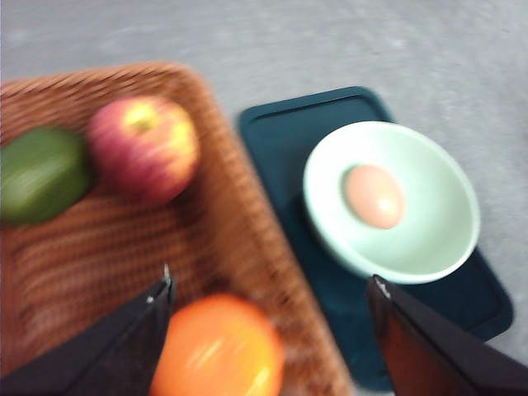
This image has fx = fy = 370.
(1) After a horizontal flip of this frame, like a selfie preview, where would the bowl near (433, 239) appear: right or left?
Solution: left
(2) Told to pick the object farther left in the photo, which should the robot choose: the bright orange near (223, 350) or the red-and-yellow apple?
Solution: the red-and-yellow apple
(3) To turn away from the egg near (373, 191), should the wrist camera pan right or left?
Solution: left
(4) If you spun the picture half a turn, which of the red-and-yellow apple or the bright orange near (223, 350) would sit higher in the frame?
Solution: the bright orange
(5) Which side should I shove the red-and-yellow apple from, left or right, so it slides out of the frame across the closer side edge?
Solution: right
